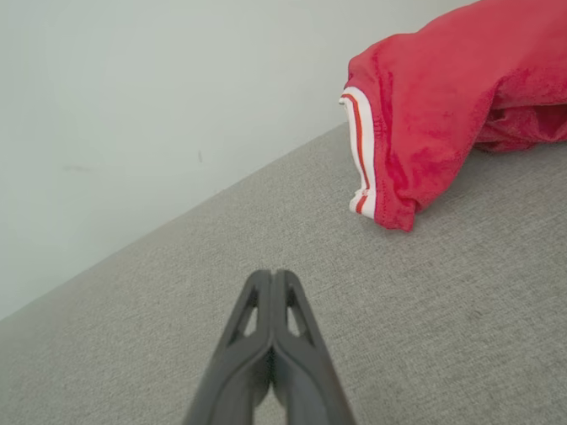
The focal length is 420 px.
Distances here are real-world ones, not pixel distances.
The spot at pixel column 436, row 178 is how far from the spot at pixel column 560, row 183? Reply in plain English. Estimated: 6.4 cm.
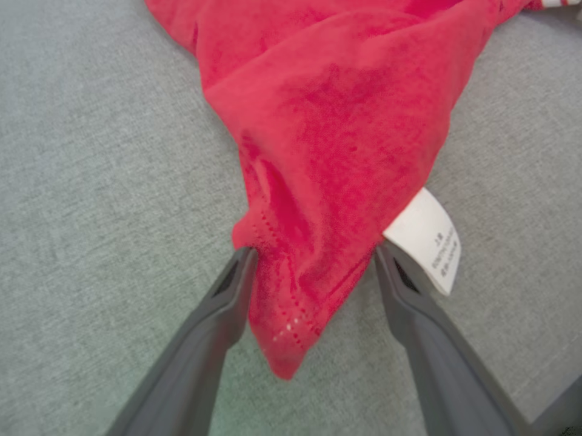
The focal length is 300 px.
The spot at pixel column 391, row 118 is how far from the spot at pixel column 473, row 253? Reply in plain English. Estimated: 6.3 cm.
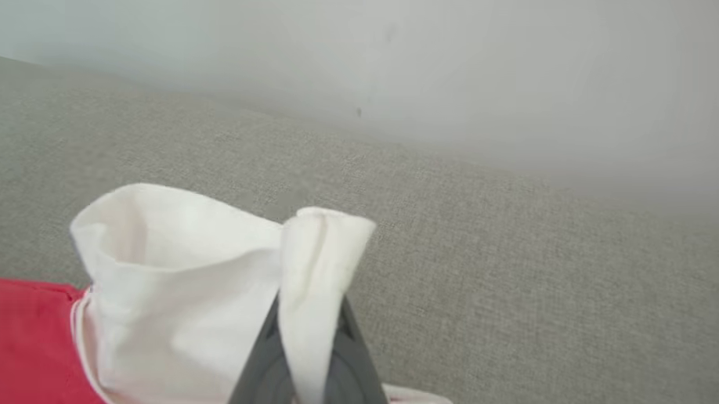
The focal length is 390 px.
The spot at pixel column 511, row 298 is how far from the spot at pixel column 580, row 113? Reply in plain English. Estimated: 23.9 cm.
